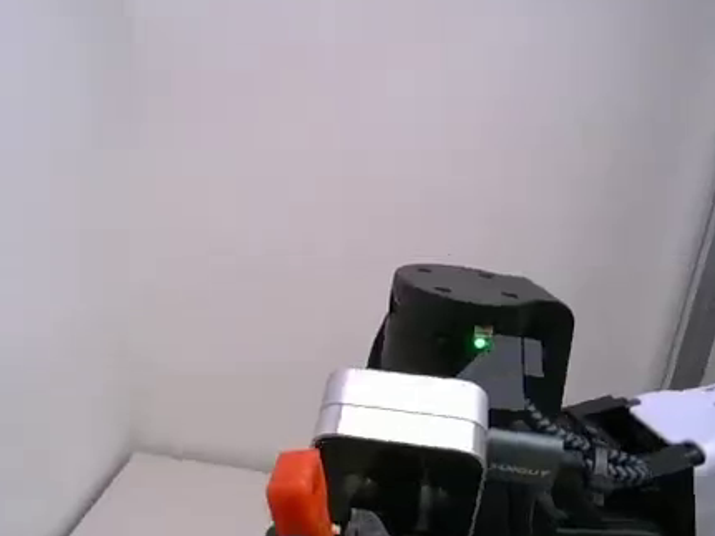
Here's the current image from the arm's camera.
- depth at the spot at pixel [440, 334]: 242mm.
- depth to the spot at pixel [403, 345]: 248mm.
- estimated depth of the spot at pixel [131, 253]: 941mm.
- the spot at pixel [521, 112] camera depth: 865mm.
- Distance (the spot at pixel [150, 279], the spot at pixel [131, 253]): 47mm.
